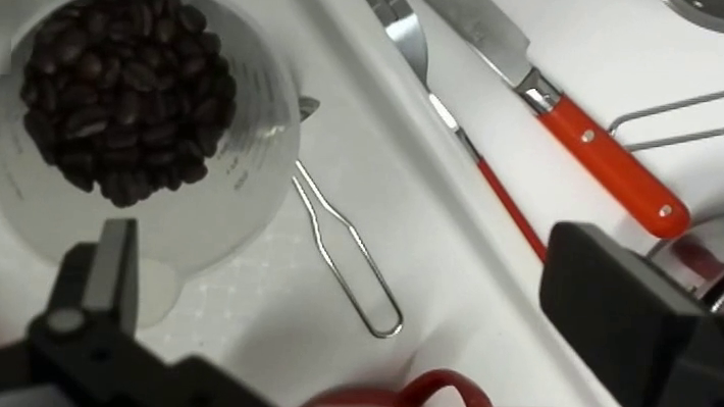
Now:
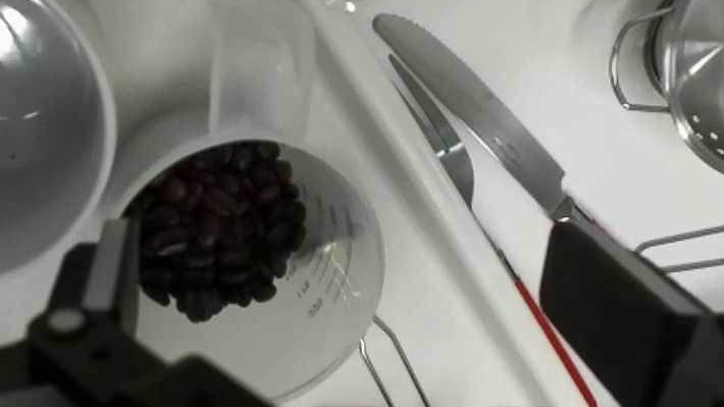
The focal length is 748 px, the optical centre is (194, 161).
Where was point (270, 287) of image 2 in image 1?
[200, 167]
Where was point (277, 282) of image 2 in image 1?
[208, 162]
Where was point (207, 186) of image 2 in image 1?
[125, 60]
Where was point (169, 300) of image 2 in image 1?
[93, 186]
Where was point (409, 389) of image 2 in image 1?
[370, 281]
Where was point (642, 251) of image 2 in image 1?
[618, 128]
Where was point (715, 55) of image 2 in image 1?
out of view
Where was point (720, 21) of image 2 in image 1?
out of view
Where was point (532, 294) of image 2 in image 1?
[500, 177]
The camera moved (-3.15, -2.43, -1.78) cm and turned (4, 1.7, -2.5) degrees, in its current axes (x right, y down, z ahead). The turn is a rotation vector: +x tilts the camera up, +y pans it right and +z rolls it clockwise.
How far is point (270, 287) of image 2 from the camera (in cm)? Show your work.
Match in image 1: (200, 167)
Lens distortion: small
Without the rotation = (200, 167) rotated by (-4, -1.7, 2.5) degrees = (176, 219)
Disparity in x = 176 - 270 = -94 px
Pixels from centre = 176 - 194 = -18 px
Depth = (focal length * move right - pixels from centre * move ahead) / disparity = (748 * (-3.15) - (-18) * (-1.78)) / (-94) = (-2356.2 - 32.04) / (-94) = -2388.24 / (-94) = 25.4 cm
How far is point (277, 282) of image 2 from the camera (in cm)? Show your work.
Match in image 1: (208, 162)
Lens distortion: small
Without the rotation = (208, 162) rotated by (-4, -1.7, 2.5) degrees = (185, 214)
Disparity in x = 185 - 277 = -92 px
Pixels from centre = 185 - 194 = -9 px
Depth = (focal length * move right - pixels from centre * move ahead) / disparity = (748 * (-3.15) - (-9) * (-1.78)) / (-92) = (-2356.2 - 16.02) / (-92) = -2372.22 / (-92) = 25.8 cm
